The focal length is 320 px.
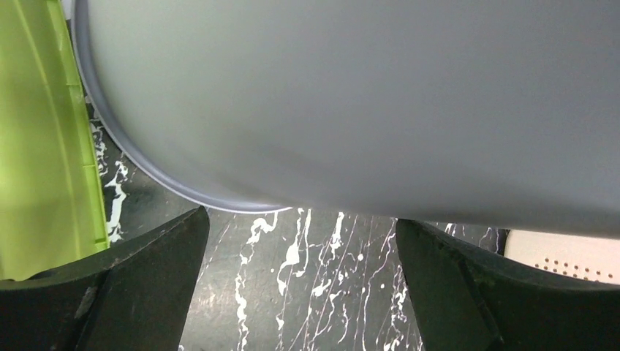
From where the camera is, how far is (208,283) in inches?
9.88

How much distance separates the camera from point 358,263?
327mm

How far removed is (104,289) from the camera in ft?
0.242

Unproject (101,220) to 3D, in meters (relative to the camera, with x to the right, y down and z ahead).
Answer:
(-0.136, 0.028, 0.210)

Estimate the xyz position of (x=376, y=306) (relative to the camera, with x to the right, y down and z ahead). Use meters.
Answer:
(0.078, 0.139, 0.343)

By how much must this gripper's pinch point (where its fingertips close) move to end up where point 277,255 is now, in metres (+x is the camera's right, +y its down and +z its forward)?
(-0.022, 0.049, 0.131)

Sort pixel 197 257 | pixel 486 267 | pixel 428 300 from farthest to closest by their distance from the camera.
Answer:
pixel 197 257 > pixel 428 300 > pixel 486 267

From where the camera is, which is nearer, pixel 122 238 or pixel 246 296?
pixel 122 238

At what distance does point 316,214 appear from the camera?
29.7 cm

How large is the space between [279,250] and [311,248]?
0.033 m

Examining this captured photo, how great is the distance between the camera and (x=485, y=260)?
0.087 m

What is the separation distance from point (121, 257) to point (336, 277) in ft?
0.827

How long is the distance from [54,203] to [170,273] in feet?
0.309

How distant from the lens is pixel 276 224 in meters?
0.278

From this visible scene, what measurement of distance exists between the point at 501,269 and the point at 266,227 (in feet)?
0.692

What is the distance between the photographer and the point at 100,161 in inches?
8.29

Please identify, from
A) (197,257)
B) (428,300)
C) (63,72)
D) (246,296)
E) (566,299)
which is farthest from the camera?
(246,296)

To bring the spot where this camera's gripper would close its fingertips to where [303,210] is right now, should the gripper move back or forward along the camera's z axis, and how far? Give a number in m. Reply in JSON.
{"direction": "forward", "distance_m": 0.141}

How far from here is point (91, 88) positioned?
0.629ft

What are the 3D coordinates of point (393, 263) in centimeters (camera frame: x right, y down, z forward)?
(10.0, 9.5, 35.2)

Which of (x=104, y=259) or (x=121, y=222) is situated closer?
(x=104, y=259)

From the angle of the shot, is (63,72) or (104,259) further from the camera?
(63,72)

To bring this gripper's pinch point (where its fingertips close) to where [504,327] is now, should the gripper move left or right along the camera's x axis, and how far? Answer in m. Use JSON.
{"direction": "right", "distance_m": 0.046}

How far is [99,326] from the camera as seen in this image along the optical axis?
7.2cm

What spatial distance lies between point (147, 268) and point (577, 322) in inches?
3.98

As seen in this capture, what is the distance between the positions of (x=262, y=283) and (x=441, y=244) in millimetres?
204

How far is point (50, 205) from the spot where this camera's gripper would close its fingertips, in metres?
0.124
